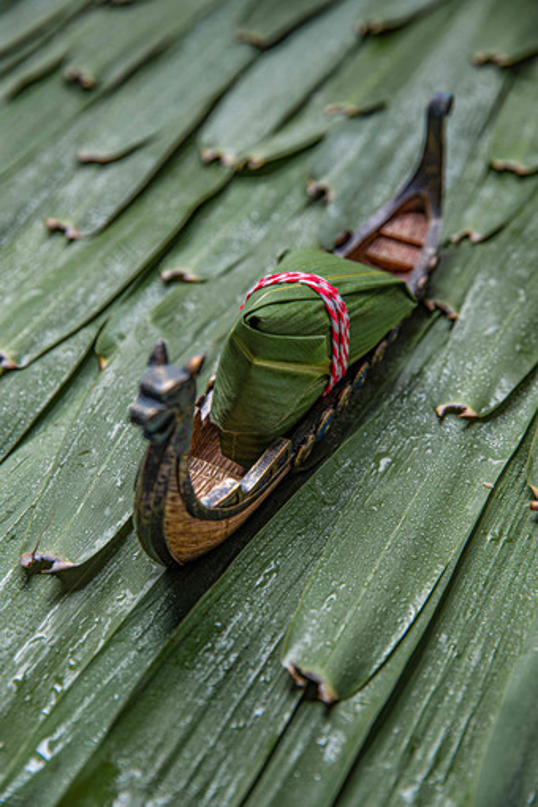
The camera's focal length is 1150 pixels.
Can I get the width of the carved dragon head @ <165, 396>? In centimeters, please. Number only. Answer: 1.3
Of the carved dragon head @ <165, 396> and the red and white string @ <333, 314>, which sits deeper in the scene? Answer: red and white string
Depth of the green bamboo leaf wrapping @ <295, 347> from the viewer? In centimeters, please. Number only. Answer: 32.6
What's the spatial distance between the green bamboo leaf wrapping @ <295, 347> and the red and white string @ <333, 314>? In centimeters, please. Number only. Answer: 2.0
